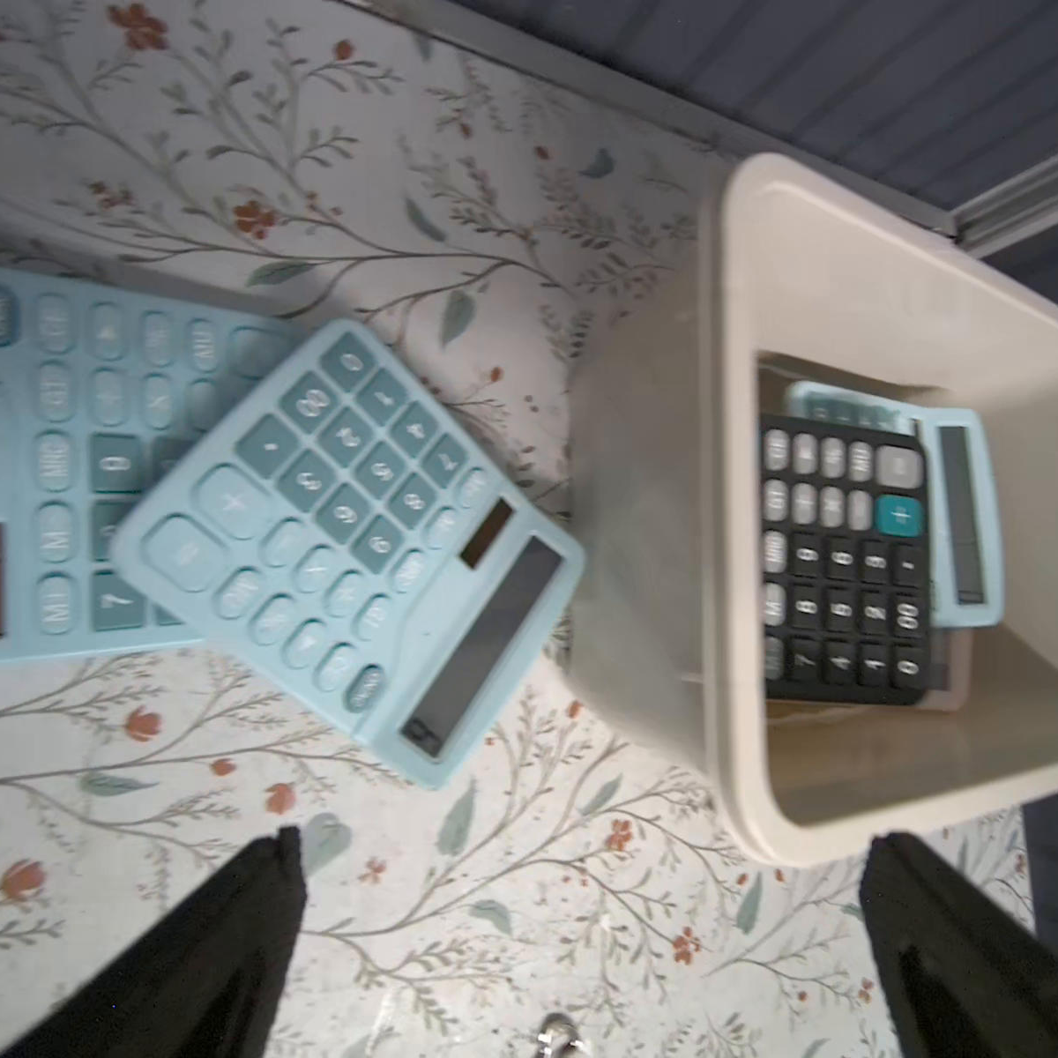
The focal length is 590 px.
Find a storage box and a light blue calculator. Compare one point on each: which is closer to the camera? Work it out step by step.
Storage box: pixel (814, 280), depth ≈ 25.3 cm
Light blue calculator: pixel (338, 541), depth ≈ 22.4 cm
Compare the depths: 22.4 < 25.3
Closer to the camera: light blue calculator
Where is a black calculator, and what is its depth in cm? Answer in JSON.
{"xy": [843, 504], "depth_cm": 26.5}
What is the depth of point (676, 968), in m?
0.318
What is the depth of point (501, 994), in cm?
27.0
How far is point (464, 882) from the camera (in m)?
0.267
